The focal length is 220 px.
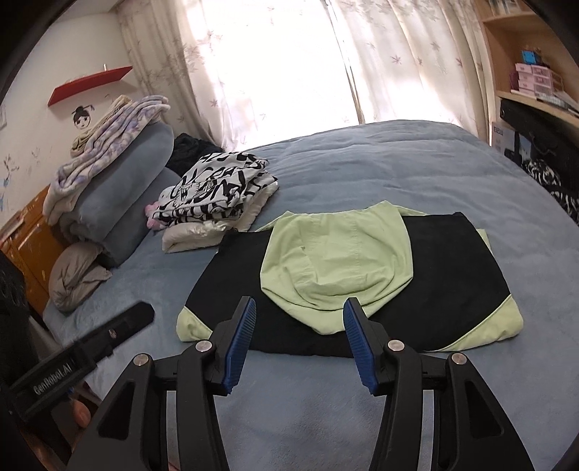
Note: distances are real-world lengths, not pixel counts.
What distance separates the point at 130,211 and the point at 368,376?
113.0 centimetres

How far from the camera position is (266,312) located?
16.76 inches

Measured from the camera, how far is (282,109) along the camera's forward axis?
1.352 meters

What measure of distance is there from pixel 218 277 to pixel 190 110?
1546mm

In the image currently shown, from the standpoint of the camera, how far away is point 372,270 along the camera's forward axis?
439 mm

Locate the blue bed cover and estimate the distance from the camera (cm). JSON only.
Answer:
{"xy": [362, 170], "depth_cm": 81.5}

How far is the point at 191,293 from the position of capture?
51.2cm

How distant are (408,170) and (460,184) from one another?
0.702 feet

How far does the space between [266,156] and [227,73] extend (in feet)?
2.577

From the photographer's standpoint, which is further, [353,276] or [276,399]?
[353,276]

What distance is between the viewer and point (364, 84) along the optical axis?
3.598 feet

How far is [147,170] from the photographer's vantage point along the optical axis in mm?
868

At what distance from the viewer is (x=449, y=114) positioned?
966 mm

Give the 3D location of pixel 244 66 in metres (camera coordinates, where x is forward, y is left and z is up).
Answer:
(1.163, 0.348, 1.228)

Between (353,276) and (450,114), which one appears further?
(450,114)

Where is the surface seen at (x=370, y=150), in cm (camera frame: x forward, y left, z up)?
(94.0, -35.7, 43.3)

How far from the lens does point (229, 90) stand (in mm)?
1301

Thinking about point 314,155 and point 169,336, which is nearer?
point 169,336
